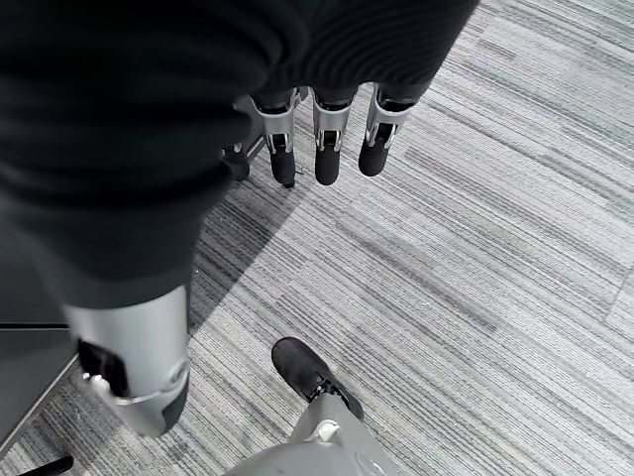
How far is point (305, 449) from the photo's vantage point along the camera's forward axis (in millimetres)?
180

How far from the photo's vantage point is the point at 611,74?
61.0cm

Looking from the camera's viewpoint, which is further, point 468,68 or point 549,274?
point 468,68

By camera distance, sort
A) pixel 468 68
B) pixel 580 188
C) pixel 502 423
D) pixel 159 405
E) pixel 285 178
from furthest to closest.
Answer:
pixel 468 68
pixel 580 188
pixel 502 423
pixel 285 178
pixel 159 405

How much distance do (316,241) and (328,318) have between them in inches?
5.63

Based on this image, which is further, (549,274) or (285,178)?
(549,274)

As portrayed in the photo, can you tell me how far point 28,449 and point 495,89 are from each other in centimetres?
109.6

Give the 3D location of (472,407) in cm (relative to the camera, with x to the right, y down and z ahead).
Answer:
(26.9, 24.3, 49.4)

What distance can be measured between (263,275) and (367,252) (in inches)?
7.71

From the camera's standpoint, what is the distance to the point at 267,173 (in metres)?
0.626

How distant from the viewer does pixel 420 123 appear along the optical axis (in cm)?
62.1

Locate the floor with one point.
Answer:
[476,228]

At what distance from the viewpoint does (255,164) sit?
25.00 inches

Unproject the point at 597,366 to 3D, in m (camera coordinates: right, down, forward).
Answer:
(0.469, 0.180, 0.491)

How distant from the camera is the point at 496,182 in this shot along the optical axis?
579mm

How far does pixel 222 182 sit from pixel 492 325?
1.909 ft

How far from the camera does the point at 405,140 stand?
616 mm

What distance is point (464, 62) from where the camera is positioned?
0.645 meters
